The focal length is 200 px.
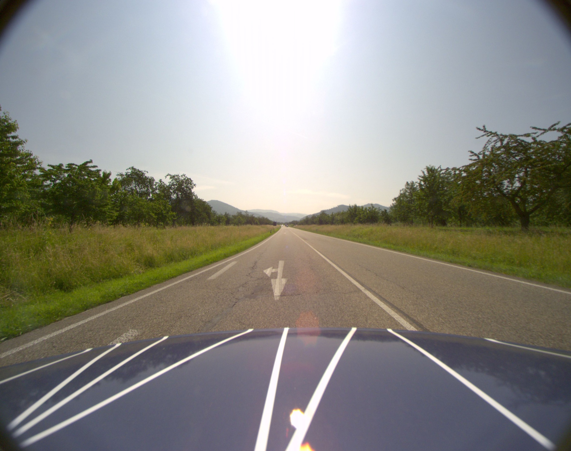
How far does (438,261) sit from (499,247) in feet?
10.8

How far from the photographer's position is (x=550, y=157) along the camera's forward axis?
1433cm

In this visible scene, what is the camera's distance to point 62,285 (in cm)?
532

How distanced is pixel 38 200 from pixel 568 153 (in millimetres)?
36577

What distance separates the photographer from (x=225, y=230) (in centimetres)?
2185

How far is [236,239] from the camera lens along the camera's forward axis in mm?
20026

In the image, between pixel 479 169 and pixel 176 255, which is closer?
pixel 176 255

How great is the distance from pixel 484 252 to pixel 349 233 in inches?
689

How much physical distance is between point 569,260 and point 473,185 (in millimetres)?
12691

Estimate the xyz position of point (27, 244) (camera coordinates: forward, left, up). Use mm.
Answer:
(6314, 8162, -544)

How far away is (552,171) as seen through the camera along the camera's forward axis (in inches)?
519

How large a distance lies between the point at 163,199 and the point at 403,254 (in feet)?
113

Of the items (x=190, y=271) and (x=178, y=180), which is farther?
(x=178, y=180)

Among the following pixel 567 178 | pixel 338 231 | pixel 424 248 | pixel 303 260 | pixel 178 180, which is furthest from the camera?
pixel 178 180

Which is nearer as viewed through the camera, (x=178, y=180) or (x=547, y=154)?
(x=547, y=154)

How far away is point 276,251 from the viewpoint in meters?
13.1

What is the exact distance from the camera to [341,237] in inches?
991

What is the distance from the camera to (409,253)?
10890 mm

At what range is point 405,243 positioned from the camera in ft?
47.7

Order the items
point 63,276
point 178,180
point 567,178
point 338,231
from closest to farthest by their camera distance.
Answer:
point 63,276 → point 567,178 → point 338,231 → point 178,180

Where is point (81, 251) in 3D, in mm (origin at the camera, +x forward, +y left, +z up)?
(6565, 6728, -769)

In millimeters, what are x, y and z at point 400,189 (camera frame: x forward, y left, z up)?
(50365, -28706, 9529)

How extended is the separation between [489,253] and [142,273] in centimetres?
1473
